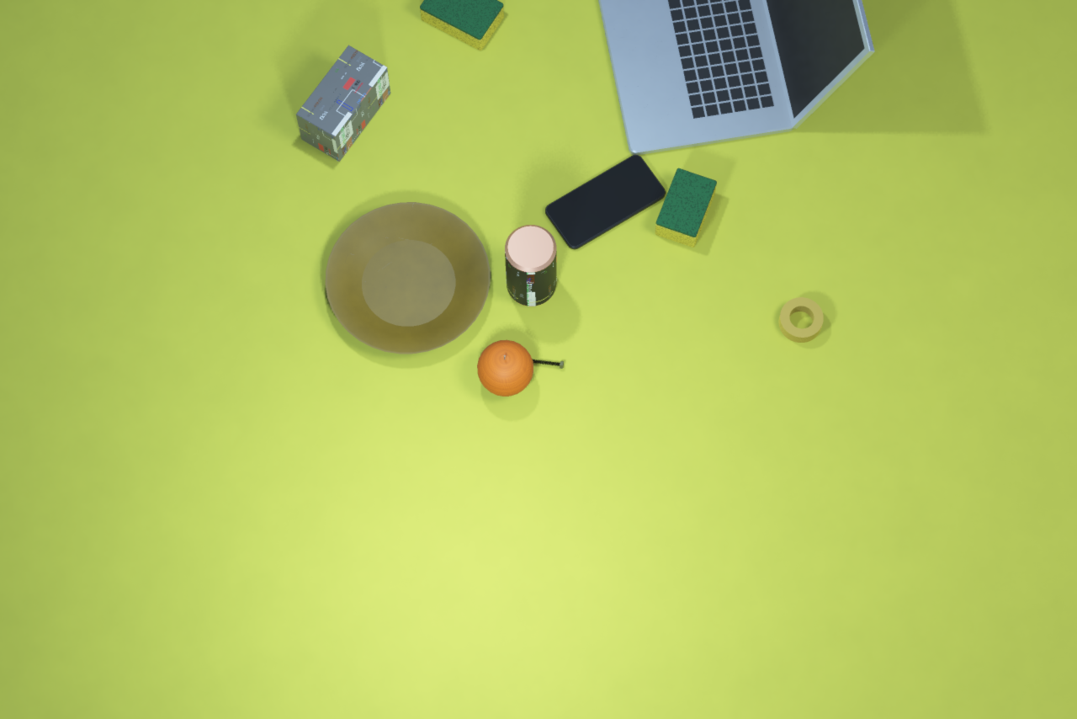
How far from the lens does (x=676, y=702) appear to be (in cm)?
283.4

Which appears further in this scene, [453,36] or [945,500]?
[453,36]

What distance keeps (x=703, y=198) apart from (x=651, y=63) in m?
0.226

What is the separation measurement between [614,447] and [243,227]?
581 millimetres

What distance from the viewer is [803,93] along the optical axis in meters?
3.078

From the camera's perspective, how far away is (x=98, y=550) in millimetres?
2909

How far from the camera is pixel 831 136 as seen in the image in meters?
3.112

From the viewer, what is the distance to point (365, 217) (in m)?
3.048

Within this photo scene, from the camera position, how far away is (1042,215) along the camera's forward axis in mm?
3068

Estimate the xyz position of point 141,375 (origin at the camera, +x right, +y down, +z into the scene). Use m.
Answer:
(-0.516, 0.021, 2.993)

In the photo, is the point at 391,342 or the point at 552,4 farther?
the point at 552,4

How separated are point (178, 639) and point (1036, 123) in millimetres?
1331

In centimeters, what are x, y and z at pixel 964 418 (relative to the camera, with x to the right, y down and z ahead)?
(55.0, 7.6, 296.6)

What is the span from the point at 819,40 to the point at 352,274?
690 mm

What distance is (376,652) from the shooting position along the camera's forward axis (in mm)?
2859

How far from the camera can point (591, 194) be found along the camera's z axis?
10.086ft
